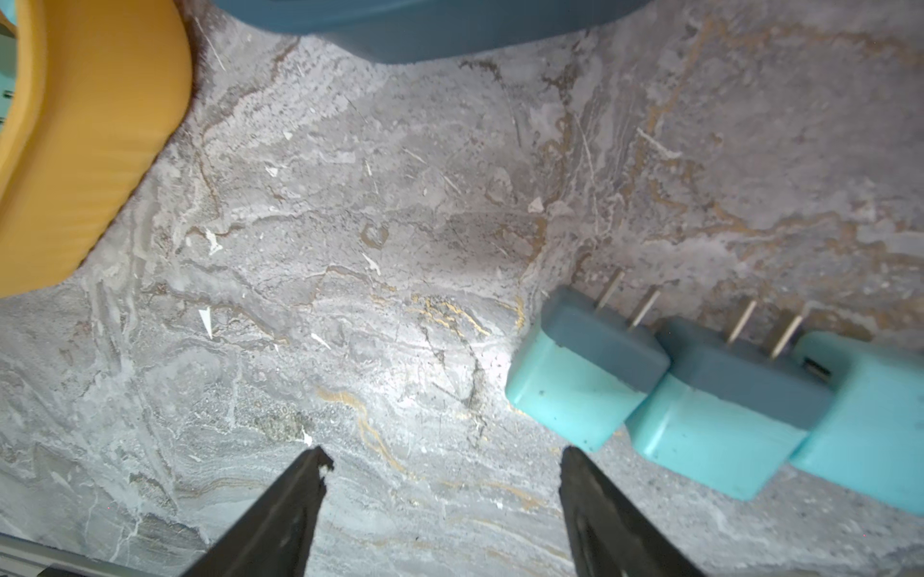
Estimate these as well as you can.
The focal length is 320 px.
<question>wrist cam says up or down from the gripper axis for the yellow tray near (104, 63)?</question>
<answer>Up.</answer>
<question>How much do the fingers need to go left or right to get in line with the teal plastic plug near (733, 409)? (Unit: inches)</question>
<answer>3.6 in to the right.</answer>
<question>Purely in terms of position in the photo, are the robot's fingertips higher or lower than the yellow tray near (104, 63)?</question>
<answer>Lower.</answer>
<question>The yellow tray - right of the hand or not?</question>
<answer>No.</answer>
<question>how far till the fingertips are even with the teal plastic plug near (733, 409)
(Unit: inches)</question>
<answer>0.6 in.</answer>
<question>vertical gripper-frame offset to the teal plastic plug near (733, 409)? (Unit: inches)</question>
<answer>0.3 in up.</answer>
